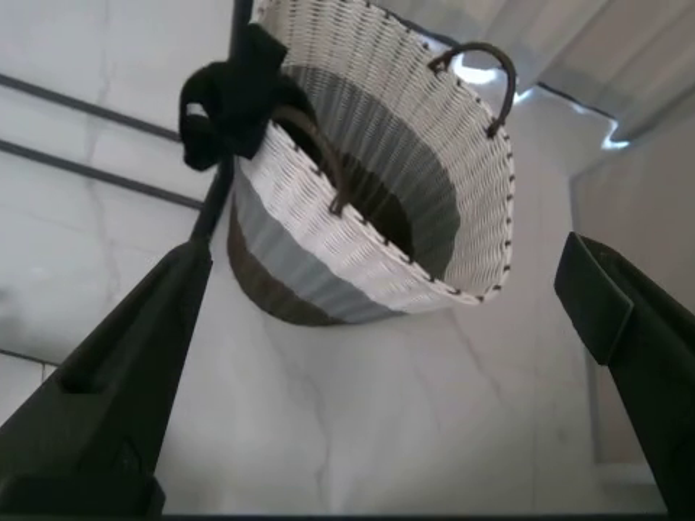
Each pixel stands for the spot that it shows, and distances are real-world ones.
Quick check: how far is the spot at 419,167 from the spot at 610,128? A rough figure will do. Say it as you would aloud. one hundred three centimetres
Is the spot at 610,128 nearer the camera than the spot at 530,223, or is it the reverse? the spot at 530,223
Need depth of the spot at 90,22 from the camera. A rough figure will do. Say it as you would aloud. one hundred five centimetres
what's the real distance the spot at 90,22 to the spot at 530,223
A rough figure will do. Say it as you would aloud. one hundred seventeen centimetres
